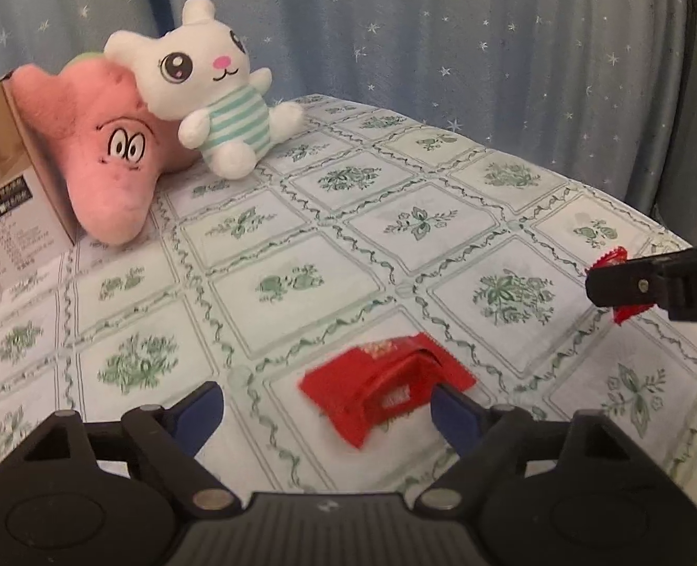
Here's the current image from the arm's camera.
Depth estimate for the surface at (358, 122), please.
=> 43.0 cm
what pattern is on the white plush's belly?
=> teal and white horizontal stripes
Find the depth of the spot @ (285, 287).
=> 23.3 cm
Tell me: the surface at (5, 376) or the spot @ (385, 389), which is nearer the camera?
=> the spot @ (385, 389)
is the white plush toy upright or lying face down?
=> It's upright, leaning against the pink plush.
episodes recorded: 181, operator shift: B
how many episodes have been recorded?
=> 181 episodes have been recorded.
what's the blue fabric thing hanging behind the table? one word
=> Curtain
